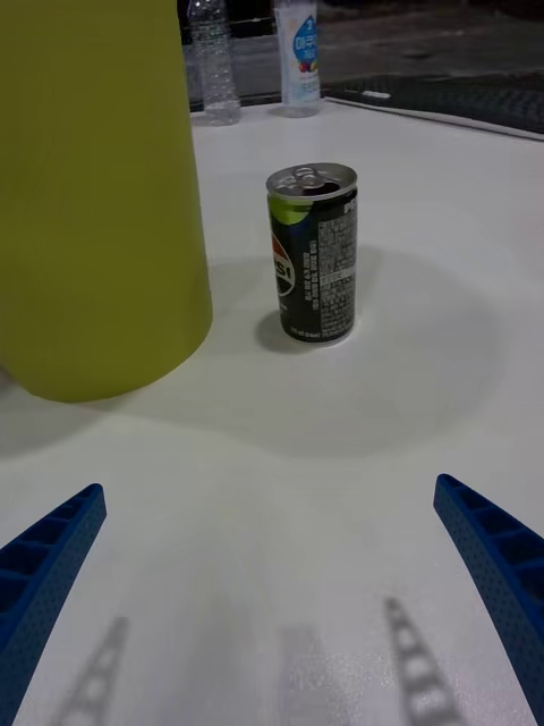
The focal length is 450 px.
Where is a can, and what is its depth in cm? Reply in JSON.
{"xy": [312, 220], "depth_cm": 24.2}
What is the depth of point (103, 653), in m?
0.178
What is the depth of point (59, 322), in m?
0.247
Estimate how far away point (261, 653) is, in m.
0.172
